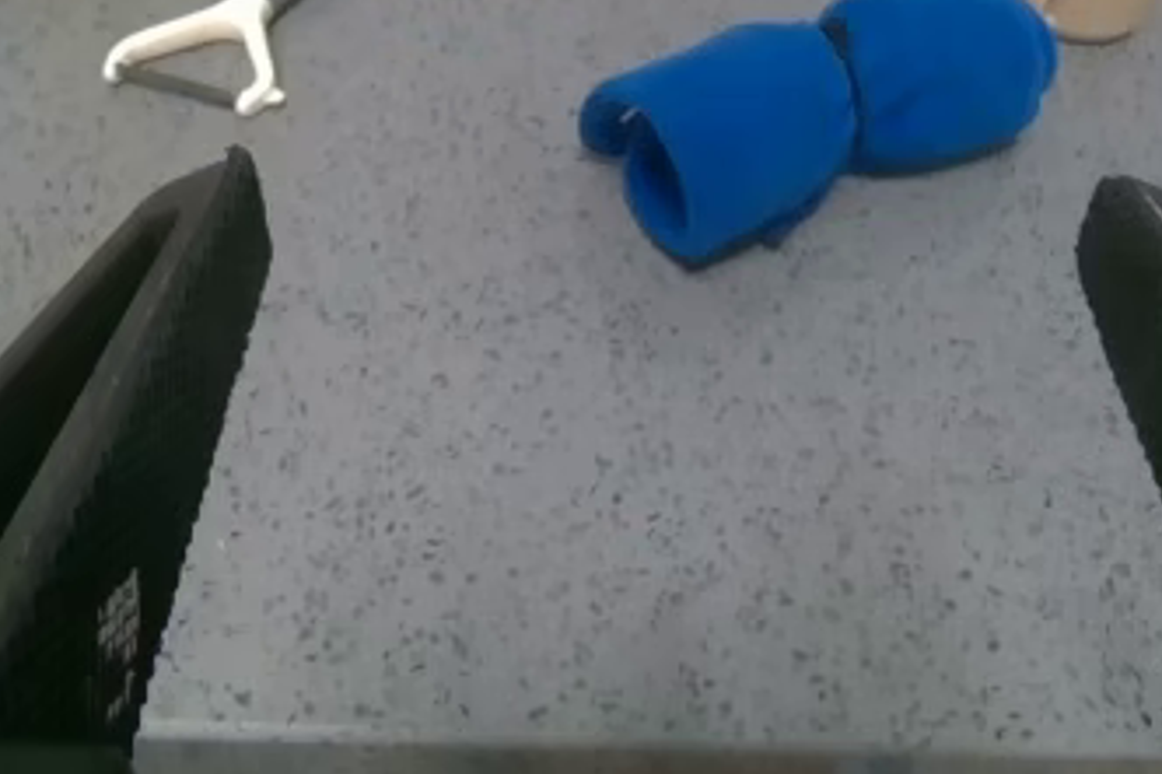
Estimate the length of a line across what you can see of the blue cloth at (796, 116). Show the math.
Real size ≈ 15.5 cm
Edges: (628, 187), (1038, 15)
Size in the image = √((1038 − 628)² + (187 − 15)²) = 445 px
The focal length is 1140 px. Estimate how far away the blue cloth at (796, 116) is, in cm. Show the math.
Distance = focal length × real size ÷ size in the image = 1140 × 15.5 ÷ 445 = 39.7 cm
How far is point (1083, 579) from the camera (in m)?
0.288
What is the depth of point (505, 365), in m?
0.332
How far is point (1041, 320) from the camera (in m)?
0.350
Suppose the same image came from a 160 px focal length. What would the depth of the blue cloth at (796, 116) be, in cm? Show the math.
Distance = focal length × real size ÷ size in the image = 160 × 15.5 ÷ 445 = 5.6 cm
